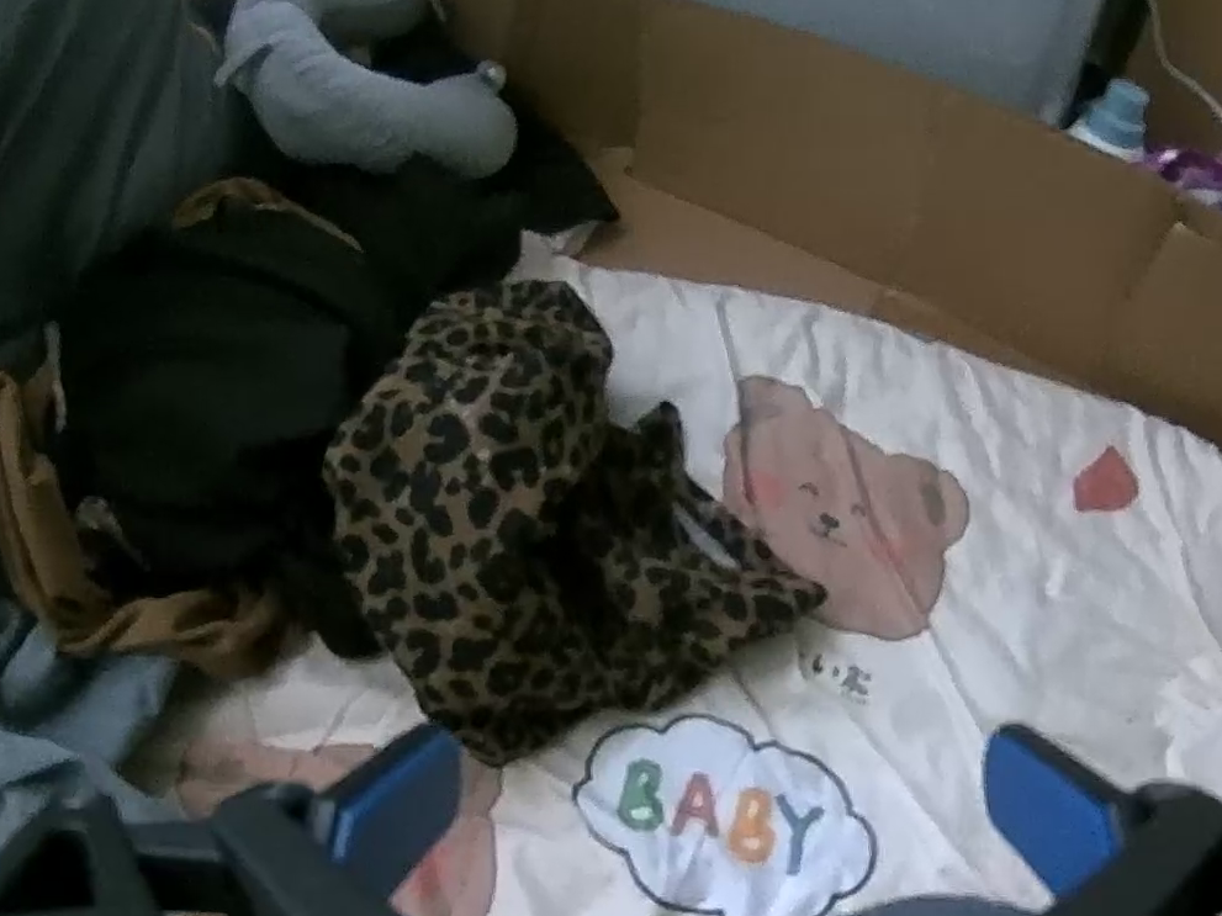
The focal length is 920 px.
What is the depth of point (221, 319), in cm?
53.5
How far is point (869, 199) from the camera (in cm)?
80.1
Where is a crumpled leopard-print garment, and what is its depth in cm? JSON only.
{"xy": [533, 529], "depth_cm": 47.1}
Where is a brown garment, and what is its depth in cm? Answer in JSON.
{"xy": [52, 554], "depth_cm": 43.1}
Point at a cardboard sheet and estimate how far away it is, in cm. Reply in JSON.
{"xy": [977, 221], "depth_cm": 76.7}
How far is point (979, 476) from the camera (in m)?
0.70
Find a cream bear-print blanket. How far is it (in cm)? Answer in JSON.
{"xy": [1051, 591], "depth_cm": 64.1}
